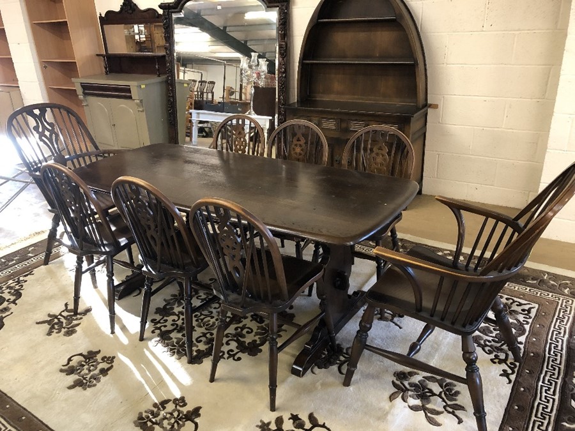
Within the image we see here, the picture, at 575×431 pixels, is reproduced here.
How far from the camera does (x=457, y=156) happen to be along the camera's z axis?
11.8ft

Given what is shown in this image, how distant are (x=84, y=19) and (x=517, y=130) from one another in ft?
14.9

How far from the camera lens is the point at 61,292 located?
99.7 inches

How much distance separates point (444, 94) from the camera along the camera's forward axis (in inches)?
136

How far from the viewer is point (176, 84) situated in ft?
15.0

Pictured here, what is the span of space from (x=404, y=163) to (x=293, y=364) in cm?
126

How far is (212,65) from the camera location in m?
4.34

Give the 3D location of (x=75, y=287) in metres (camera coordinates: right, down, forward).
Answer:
(-1.12, 0.38, 2.29)

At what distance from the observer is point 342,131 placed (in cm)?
349

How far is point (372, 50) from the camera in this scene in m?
3.57

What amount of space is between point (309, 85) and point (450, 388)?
114 inches

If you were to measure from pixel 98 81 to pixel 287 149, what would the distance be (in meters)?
2.87

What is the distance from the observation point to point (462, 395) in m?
1.75

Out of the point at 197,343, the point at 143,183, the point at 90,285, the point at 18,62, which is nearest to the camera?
the point at 143,183

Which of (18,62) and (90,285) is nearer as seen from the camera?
(90,285)

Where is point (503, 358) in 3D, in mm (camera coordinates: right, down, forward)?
(957, 633, 1928)

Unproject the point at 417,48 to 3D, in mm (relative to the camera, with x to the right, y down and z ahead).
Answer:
(971, -1245, 3252)

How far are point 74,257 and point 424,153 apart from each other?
9.27 ft

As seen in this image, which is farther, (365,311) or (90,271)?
(90,271)

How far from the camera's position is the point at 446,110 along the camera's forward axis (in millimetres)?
3494

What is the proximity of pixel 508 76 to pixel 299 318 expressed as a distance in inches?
94.8

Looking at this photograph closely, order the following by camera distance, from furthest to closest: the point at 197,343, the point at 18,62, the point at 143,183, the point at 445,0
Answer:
the point at 18,62 > the point at 445,0 > the point at 197,343 > the point at 143,183

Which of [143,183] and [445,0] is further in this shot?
[445,0]
